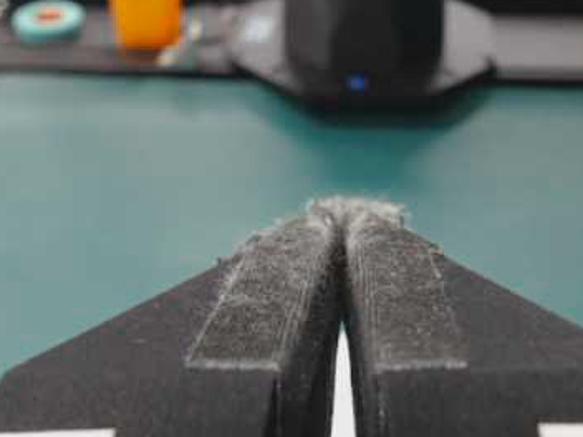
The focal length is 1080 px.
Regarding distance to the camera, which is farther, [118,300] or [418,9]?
[418,9]

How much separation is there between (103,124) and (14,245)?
138mm

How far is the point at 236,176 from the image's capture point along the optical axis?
2.226 feet

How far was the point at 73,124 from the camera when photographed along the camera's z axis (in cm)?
73.4

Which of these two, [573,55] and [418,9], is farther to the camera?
[573,55]

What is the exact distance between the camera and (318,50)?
2.390 ft

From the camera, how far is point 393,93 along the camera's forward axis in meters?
0.710

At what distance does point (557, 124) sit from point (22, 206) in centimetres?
35.4

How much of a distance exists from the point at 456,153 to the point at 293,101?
0.127m

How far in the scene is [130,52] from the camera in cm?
79.8

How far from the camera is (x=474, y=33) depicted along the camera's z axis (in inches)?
30.72

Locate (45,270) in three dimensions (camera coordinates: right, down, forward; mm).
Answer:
(-135, 29, 605)

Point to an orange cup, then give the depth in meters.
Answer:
(144, 2), 0.769 meters

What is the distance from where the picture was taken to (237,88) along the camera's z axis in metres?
0.774

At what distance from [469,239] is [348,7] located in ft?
0.599

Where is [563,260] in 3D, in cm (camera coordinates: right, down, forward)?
(15.4, 2.4, 60.2)

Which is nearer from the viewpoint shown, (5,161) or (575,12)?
(5,161)

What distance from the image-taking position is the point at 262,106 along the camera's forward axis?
750 millimetres
